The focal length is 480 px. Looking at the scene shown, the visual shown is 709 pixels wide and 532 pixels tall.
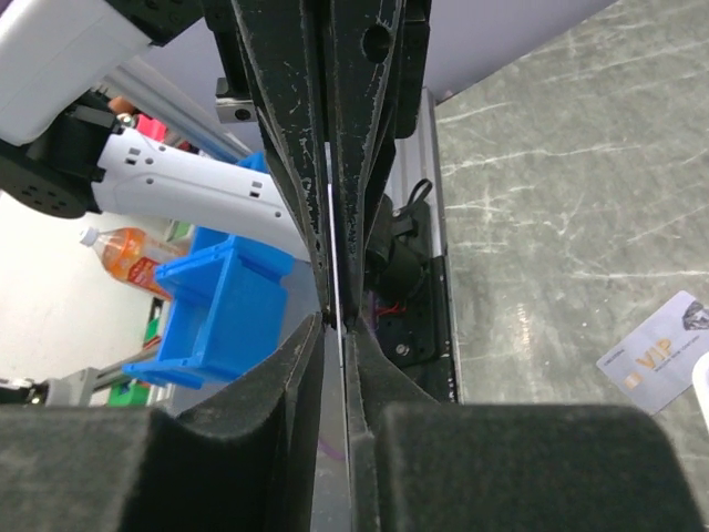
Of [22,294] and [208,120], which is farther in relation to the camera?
[22,294]

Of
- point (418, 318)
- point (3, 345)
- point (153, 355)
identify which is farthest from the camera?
point (3, 345)

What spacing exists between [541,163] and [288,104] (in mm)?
428

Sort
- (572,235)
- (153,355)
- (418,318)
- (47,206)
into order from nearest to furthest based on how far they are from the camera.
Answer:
1. (47,206)
2. (572,235)
3. (418,318)
4. (153,355)

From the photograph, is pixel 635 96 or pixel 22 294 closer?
pixel 635 96

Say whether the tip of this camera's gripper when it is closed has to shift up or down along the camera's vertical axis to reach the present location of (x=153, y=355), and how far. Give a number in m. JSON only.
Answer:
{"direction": "down", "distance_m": 0.137}

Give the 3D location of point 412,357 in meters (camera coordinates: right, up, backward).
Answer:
(0.059, -0.093, -0.488)

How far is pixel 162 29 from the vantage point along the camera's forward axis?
24.4cm

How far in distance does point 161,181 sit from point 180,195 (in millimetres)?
18

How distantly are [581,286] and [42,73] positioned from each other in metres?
0.427

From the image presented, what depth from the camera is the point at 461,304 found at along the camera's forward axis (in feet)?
1.605

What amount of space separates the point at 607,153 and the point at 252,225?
13.29 inches

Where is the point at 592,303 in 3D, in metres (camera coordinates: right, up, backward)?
(0.200, -0.031, -0.405)

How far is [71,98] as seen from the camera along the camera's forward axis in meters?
0.305

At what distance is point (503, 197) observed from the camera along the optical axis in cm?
51.2

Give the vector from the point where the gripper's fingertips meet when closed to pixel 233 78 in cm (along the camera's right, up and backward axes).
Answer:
(-3.9, 8.8, -2.9)

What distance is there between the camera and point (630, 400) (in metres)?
0.356

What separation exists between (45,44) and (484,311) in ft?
1.312

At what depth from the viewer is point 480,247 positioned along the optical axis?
50.4cm

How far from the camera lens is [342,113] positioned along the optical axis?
0.438 feet

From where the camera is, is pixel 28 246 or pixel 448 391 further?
pixel 28 246

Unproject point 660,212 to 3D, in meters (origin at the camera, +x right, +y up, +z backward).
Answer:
(0.255, 0.045, -0.399)

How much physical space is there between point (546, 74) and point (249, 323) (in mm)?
464

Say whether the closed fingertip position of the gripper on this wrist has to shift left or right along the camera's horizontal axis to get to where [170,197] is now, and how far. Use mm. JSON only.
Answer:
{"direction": "left", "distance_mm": 142}

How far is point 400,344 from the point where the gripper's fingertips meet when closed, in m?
0.367

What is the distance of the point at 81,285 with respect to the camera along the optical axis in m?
2.431

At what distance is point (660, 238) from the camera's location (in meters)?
0.390
